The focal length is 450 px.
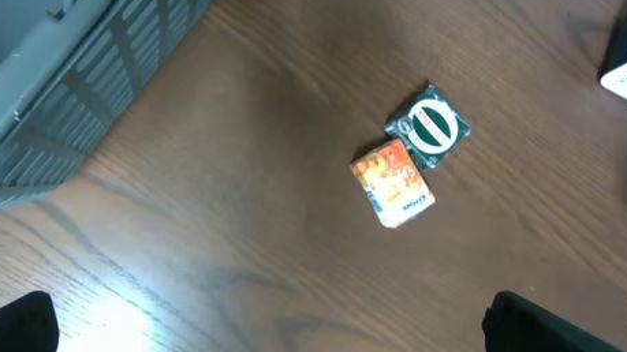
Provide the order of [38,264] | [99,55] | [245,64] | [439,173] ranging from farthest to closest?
[439,173] → [245,64] → [38,264] → [99,55]

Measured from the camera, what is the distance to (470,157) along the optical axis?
505mm

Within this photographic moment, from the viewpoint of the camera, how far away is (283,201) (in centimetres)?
44.9

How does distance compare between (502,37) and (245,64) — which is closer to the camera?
(245,64)

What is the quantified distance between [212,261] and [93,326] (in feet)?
0.41

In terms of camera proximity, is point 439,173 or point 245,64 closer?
point 245,64

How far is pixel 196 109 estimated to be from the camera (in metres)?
0.43

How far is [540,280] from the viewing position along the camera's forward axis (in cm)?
51.2

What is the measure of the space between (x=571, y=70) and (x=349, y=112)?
281 millimetres

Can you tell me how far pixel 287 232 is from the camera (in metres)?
0.45

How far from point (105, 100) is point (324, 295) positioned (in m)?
0.28

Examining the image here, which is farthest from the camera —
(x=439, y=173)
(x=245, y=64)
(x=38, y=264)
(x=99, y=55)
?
(x=439, y=173)

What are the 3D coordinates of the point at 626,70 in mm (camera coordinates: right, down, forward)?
(342, -117, 519)

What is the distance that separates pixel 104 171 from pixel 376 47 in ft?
1.03

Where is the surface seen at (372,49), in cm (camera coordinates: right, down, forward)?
(6.3, -13.8, 48.9)

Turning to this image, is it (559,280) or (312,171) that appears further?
(559,280)

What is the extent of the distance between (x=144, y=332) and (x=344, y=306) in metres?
0.20

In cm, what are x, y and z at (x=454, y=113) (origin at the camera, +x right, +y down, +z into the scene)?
(14.3, -6.4, 47.2)

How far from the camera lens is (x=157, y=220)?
1.368 ft

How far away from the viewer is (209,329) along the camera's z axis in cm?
42.1

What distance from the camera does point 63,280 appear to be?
1.283ft

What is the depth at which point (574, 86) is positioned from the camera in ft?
1.80

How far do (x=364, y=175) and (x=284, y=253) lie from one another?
0.11 m
